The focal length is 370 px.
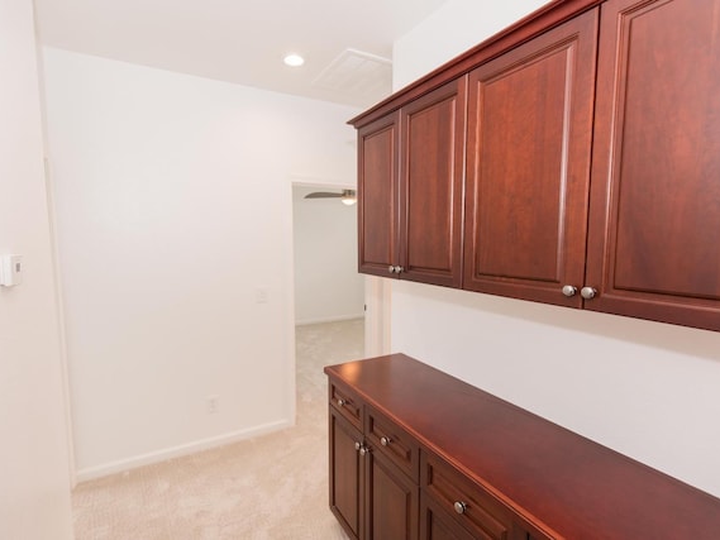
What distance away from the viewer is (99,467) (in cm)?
258

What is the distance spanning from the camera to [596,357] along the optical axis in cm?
135

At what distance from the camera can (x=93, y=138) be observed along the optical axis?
2436mm

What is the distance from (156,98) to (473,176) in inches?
94.5

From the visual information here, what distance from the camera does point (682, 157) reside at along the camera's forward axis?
884 millimetres

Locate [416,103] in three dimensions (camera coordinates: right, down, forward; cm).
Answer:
(26, -76, 169)

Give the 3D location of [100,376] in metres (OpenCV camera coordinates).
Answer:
(-1.82, 0.75, 2.56)

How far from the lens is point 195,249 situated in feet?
9.23

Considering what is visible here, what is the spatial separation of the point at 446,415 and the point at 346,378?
57 cm

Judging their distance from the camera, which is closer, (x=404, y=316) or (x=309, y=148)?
(x=404, y=316)

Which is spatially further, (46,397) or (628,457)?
(46,397)

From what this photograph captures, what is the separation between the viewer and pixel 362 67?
263cm

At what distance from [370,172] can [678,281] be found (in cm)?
148

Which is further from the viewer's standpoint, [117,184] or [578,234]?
[117,184]

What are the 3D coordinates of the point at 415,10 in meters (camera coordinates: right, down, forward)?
(0.29, -1.38, 1.98)

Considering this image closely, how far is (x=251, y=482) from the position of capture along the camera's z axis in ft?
8.29

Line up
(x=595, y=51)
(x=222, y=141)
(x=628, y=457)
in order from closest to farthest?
(x=595, y=51) → (x=628, y=457) → (x=222, y=141)

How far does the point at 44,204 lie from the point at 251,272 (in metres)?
1.49

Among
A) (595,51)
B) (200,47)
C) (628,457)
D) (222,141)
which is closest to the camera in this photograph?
(595,51)

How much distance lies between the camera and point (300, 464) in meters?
2.74

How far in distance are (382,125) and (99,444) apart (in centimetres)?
286

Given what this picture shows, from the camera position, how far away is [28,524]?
122 centimetres

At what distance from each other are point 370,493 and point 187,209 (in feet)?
7.41
